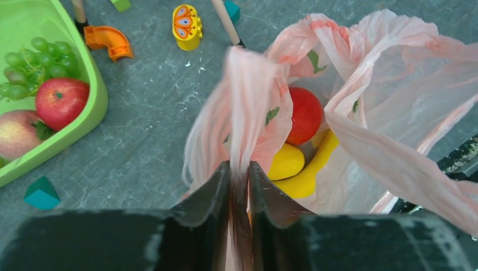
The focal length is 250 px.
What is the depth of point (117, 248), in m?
0.030
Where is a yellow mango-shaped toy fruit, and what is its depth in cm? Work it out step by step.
Position in the image: (286, 161)
Endpoints: (282, 179), (294, 146)
Apparent size = sqrt((294 - 282)**2 + (179 - 146)**2) = 35 px
Real size ~ 5.0 cm
Distance from the camera = focal length * real size / apparent size = 250 * 5.0 / 35 = 35.7 cm
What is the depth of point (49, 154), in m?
0.333
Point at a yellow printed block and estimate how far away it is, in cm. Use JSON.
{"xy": [187, 25], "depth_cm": 38.0}
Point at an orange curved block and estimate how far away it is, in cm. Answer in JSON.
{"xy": [109, 42], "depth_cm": 39.4}
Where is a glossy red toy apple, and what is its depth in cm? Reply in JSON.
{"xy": [305, 113], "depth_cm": 33.9}
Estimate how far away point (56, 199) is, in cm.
35.5
